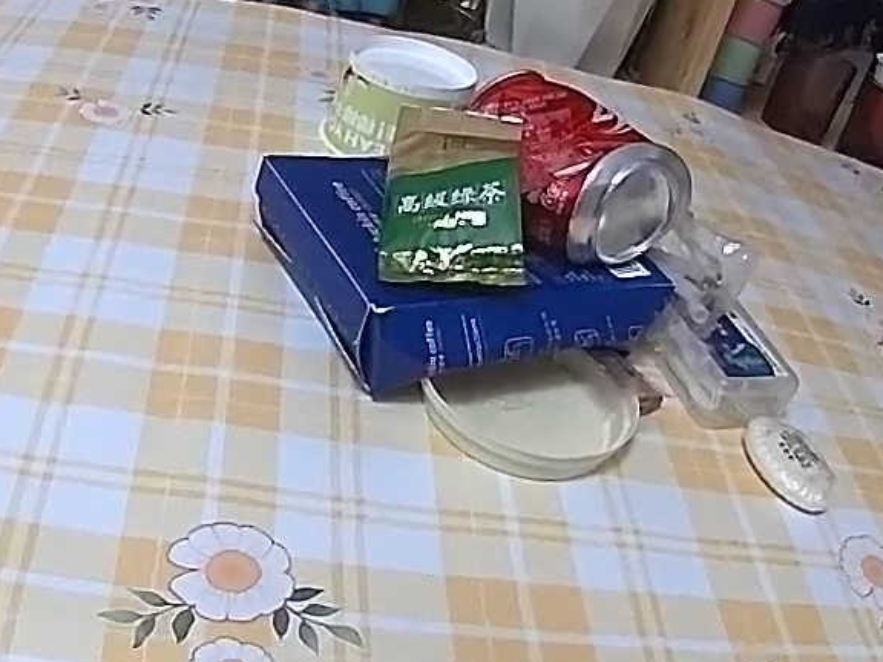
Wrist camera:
Give your best guess for how wide the green packet located at column 454, row 167 is. In mm, please. Digits only.
54
Please report the distance between the lens and the blue box located at column 318, row 209. In mm, please. Digits only.
376
For the paper cup located at column 387, row 77 and the green packet located at column 454, row 167, which is farther from the camera?
paper cup
